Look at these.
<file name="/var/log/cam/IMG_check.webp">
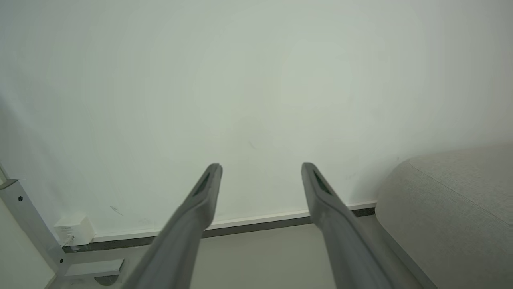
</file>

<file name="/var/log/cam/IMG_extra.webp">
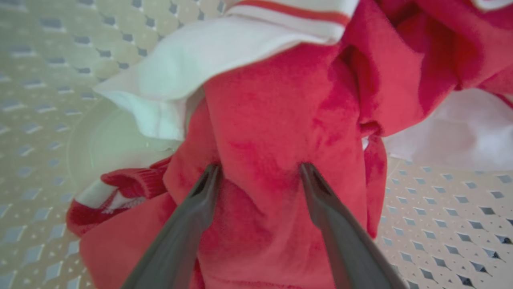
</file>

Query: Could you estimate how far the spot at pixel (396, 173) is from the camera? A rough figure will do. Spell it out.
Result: seventeen centimetres
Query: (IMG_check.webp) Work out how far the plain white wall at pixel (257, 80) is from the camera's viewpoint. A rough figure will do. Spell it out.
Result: fifty-four centimetres
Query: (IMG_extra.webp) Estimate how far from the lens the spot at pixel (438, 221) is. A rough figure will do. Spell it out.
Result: thirteen centimetres
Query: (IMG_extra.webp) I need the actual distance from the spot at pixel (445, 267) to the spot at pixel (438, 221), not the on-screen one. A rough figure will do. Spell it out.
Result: three centimetres
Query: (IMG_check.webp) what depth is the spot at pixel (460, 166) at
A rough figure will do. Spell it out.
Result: forty-seven centimetres
